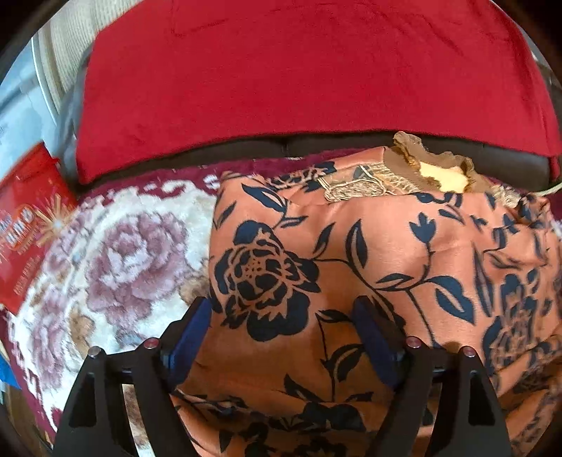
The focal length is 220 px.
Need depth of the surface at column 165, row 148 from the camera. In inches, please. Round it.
13 inches

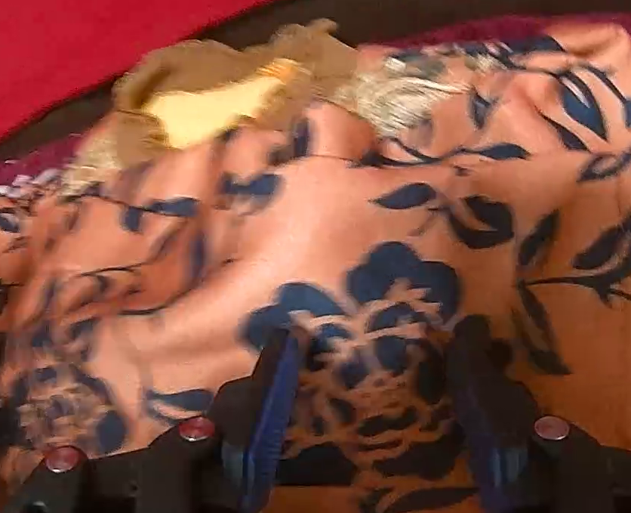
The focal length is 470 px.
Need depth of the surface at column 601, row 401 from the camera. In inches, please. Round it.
4 inches

